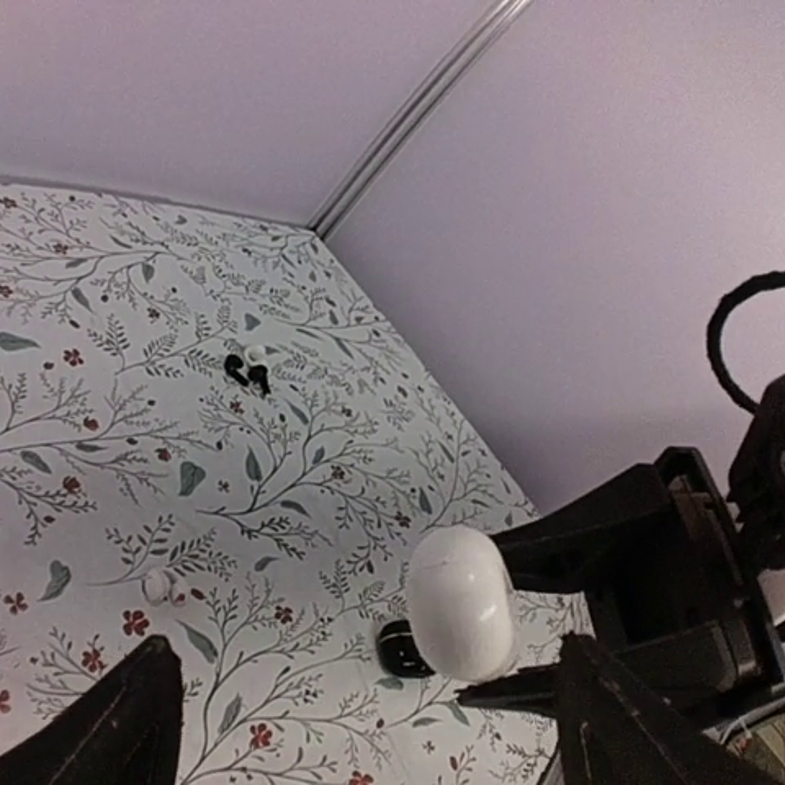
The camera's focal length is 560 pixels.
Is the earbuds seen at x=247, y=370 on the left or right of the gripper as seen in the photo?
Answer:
To bring the tool in line with the earbuds seen at x=247, y=370, nudge it left.
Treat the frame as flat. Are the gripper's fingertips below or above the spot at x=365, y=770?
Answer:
In the frame, the gripper's fingertips are above the spot at x=365, y=770.
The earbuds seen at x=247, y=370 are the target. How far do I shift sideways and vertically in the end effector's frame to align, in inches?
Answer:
In gripper coordinates, pointing the fingers straight at the earbuds seen at x=247, y=370 calls for a shift of 4.4 in left and 4.6 in down.
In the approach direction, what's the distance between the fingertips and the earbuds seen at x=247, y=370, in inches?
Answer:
The remaining forward travel before the fingers are even with the earbuds seen at x=247, y=370 is 15.5 in.
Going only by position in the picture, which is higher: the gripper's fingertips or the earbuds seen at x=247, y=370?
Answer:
In the picture, the earbuds seen at x=247, y=370 appears higher than the gripper's fingertips.
